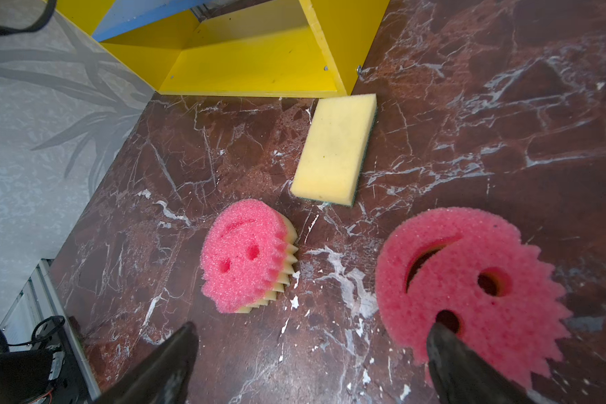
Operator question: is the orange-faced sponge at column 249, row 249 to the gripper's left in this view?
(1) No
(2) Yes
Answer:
2
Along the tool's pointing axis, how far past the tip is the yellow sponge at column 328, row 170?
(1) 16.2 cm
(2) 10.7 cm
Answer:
1
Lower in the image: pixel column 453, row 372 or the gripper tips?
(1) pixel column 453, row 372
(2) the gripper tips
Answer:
1
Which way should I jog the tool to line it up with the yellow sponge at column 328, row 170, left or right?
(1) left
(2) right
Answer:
2
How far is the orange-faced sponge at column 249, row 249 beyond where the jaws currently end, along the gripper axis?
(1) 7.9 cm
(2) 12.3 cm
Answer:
2
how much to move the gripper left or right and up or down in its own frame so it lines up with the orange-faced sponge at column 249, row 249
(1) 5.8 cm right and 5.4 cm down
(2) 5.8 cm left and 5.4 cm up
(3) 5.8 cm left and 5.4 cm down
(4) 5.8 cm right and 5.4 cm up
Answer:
3
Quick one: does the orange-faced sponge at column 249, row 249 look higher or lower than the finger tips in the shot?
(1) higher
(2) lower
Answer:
1
